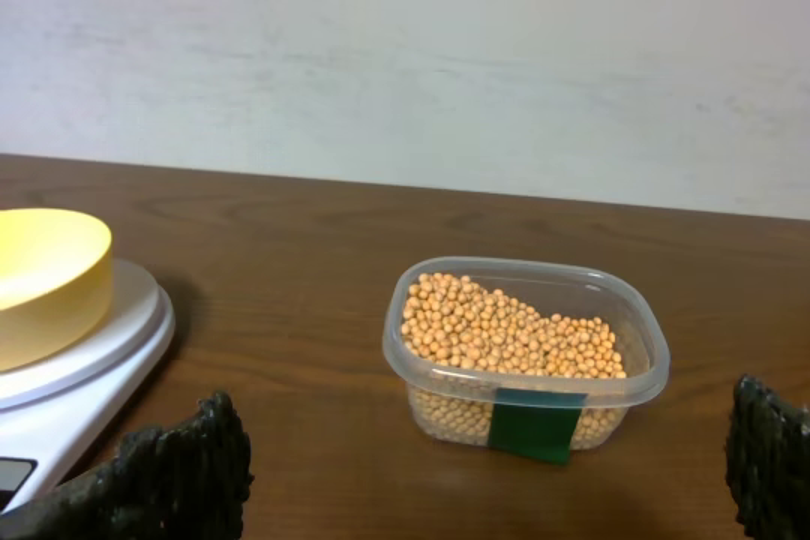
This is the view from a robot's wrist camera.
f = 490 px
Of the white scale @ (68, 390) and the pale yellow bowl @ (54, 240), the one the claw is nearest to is the white scale.
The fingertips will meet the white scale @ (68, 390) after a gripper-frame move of 22.8 cm left, 10.3 cm down and 14.3 cm forward.
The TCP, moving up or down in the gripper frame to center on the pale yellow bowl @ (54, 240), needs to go 4.1 cm down.
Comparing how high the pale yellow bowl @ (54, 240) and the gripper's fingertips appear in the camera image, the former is higher.
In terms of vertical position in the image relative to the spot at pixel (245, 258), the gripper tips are further down.
